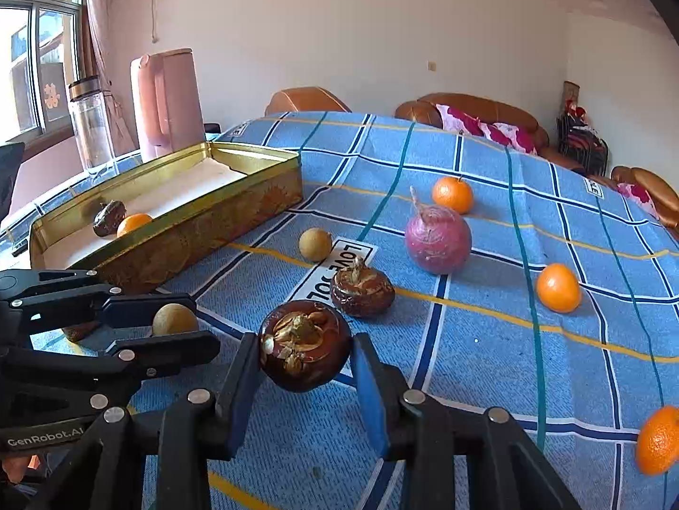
1. Please tell me the depth of the dark brown fruit at (306, 340) as seen from the camera.
10.8 cm
2. Please tell me the depth of the gold tin tray as seen from the camera.
19.1 cm
3. Please tell me the depth of the small tan fruit at (314, 244) as seen from the camera.
21.7 cm
4. How about the dark brown fruit at (306, 340), does it exceed 7 cm across? True or false?
False
5. How far would I have to move to get from the gold tin tray at (138, 261) to the small tan fruit at (314, 244) in a straight line?
13.4 cm
6. Verify: width of the small tan fruit at (314, 244) > 5.7 cm? True or false?
False
